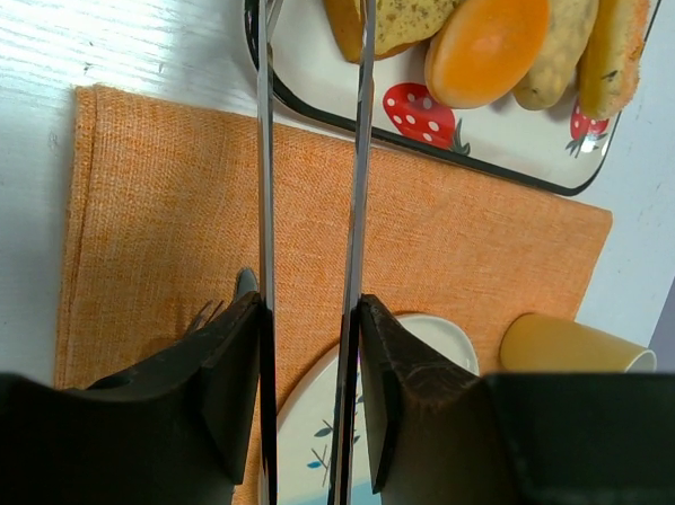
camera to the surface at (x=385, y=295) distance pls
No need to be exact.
306 millimetres
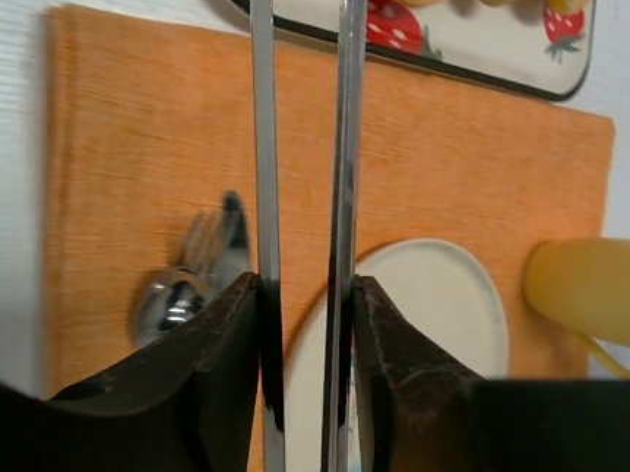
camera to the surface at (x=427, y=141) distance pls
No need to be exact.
369 millimetres
